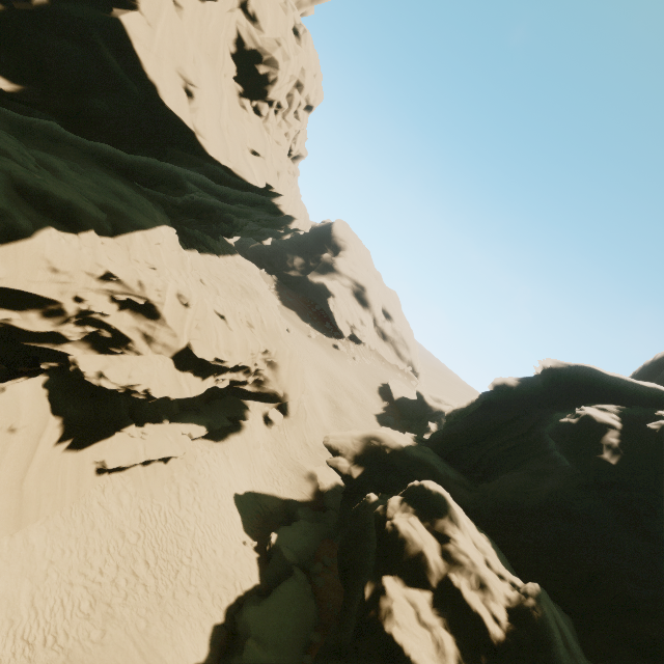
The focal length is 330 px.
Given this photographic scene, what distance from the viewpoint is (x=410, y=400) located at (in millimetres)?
50344

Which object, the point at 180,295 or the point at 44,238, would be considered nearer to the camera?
the point at 44,238

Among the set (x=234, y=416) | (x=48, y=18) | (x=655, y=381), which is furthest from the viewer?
(x=655, y=381)

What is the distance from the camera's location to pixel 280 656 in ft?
38.7

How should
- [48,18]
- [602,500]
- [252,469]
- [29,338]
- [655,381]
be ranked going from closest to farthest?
[48,18] < [29,338] < [602,500] < [252,469] < [655,381]

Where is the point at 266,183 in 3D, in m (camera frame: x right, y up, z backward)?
(-3.04, 6.87, -15.33)

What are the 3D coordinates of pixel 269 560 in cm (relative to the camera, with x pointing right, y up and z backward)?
(-302, -1099, -1595)

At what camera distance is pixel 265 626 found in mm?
12336

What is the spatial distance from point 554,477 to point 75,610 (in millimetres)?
18789

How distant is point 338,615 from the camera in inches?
564

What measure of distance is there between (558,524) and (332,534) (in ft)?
38.9

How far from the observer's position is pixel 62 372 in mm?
12359

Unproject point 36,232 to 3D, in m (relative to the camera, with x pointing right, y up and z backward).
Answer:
(-9.54, 3.20, -10.73)

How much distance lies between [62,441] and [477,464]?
2082cm

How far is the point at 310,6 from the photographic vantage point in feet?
84.9

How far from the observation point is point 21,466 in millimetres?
10711

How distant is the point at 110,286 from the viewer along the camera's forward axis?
41.6 ft

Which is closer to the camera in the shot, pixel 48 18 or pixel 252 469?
pixel 48 18

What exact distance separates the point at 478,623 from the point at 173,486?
44.3 ft

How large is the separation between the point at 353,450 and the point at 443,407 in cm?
2598

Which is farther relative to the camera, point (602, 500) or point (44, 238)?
point (602, 500)

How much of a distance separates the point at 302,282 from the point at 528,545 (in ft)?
200

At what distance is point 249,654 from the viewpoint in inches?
438
